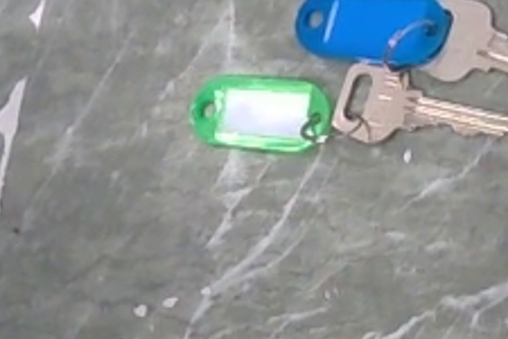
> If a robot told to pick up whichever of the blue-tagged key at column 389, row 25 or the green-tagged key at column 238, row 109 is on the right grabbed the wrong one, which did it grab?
The green-tagged key
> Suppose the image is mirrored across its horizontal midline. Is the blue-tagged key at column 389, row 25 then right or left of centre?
Right
